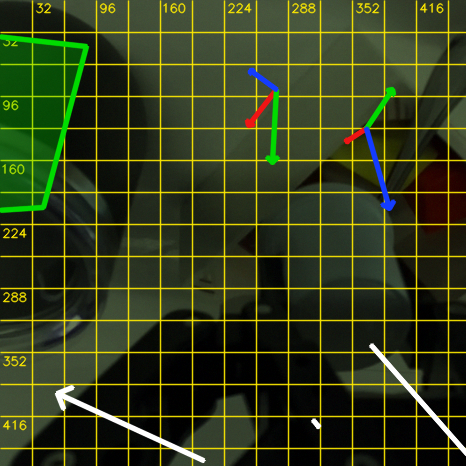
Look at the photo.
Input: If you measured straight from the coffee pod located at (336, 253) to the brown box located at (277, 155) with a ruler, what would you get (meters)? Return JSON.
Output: {"value_m": 0.080}
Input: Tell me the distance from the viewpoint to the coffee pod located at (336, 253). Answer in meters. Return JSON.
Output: {"value_m": 0.146}
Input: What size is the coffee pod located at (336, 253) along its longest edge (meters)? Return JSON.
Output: {"value_m": 0.066}
